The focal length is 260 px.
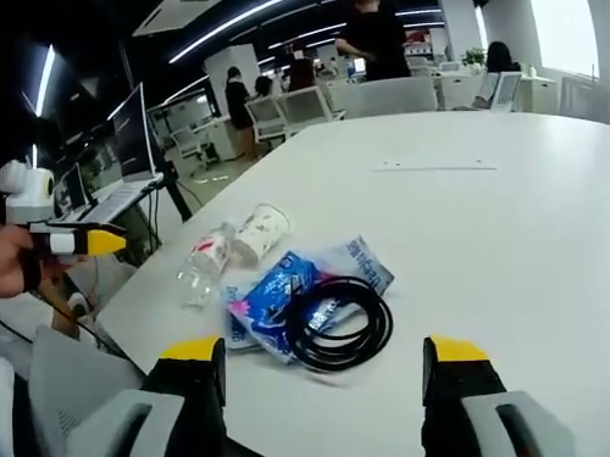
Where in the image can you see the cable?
(336,318)

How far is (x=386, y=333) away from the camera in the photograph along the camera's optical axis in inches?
9.56

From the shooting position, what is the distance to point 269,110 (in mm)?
2797

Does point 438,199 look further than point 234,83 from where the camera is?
No

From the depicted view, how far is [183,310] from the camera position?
0.364 m

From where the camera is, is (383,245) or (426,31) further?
(426,31)

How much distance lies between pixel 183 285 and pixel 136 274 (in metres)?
0.199

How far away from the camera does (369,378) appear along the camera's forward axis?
210 mm

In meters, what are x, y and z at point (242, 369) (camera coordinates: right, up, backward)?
(-0.073, -0.160, -0.254)

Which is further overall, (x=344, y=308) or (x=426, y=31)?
(x=426, y=31)

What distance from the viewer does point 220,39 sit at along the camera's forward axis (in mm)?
4057

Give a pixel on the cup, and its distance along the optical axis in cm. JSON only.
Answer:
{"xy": [260, 233], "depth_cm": 39.4}

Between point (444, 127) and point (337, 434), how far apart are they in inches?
34.84

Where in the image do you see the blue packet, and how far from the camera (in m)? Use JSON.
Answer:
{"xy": [278, 288], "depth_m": 0.323}

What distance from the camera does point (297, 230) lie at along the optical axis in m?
0.459

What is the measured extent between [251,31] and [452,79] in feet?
13.503

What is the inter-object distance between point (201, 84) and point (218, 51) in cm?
81.7

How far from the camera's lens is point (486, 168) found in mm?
450

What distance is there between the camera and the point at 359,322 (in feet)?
0.872

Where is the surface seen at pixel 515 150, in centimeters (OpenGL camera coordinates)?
(54.2, 20.2, -47.8)
